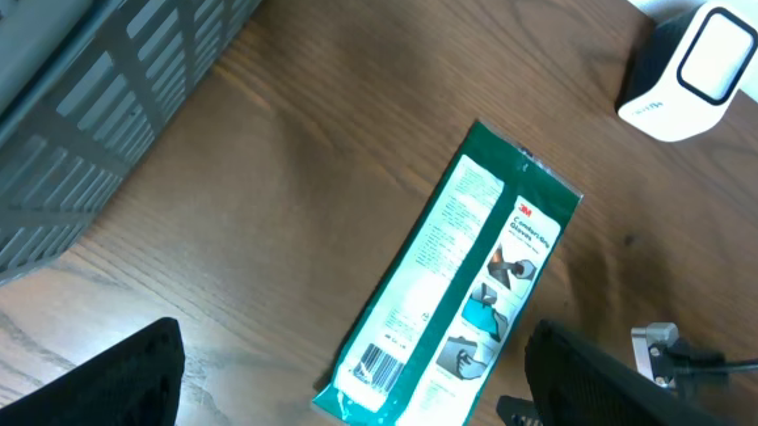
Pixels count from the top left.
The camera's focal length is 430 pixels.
Prompt: Looking at the image, is the grey basket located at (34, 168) situated on the gripper's left or right?
Response: left

Prompt: the green package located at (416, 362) relative to the jaws, all three axes please
[cm]
Response: 5.2 centimeters to the right / 22.4 centimeters down / 19.5 centimeters forward

Prompt: In the gripper's frame of reference, is the grey basket up or down from the jaws' axis, and how much? [cm]
Response: 1.4 centimeters up

Prompt: What is the depth gap between the gripper fingertips and the grey basket, along the approach direction only? [cm]
Response: about 6.5 centimeters

